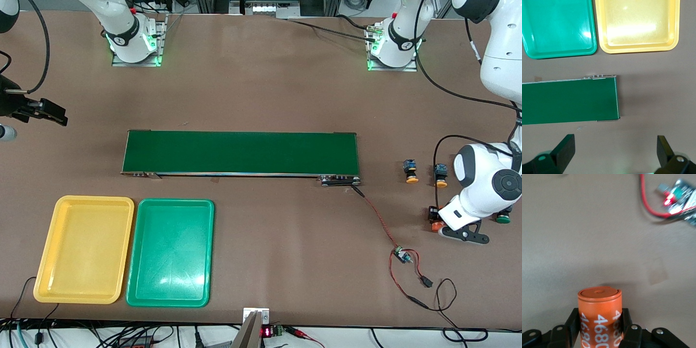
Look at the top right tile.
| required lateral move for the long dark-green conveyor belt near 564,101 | left |
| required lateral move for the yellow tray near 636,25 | right |
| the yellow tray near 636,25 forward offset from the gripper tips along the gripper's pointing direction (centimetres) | 34.5 |
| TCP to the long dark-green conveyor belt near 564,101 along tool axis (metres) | 0.316 |
